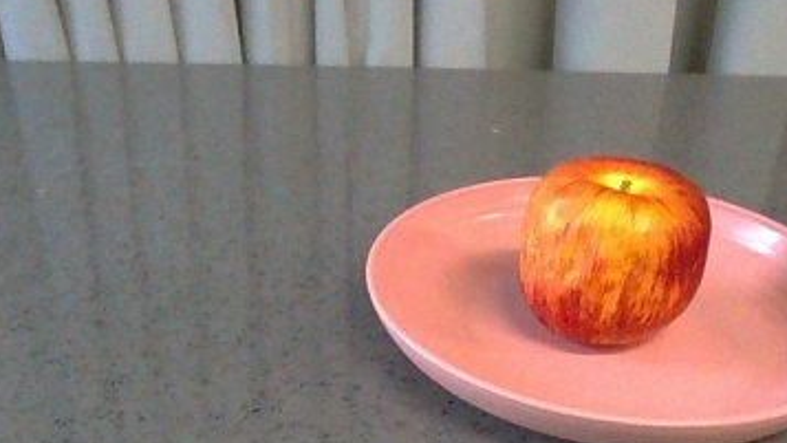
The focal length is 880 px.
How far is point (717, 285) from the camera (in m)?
0.381
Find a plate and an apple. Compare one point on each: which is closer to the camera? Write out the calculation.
Plate: pixel (774, 336), depth ≈ 34.9 cm
Apple: pixel (613, 254), depth ≈ 30.5 cm
Depths: 30.5 < 34.9
Closer: apple
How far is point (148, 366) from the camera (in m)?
0.335
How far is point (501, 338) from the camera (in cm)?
34.8
